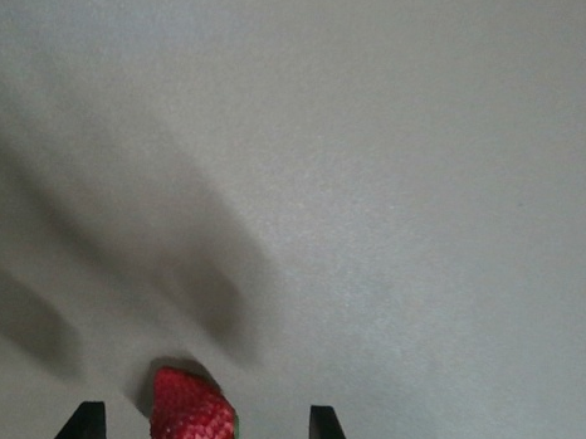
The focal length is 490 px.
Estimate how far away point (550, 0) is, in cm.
16.1
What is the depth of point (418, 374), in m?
0.20
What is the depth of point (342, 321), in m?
0.19
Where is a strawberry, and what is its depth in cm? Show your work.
Position in the image: (193, 420)
Edges: (151, 418), (237, 418)
Size in the image = 237 - 151 = 86 px
Actual size ≈ 2.9 cm
Distance from the camera = focal length · actual size / size in the image = 490 · 2.9 / 86 = 16.5 cm
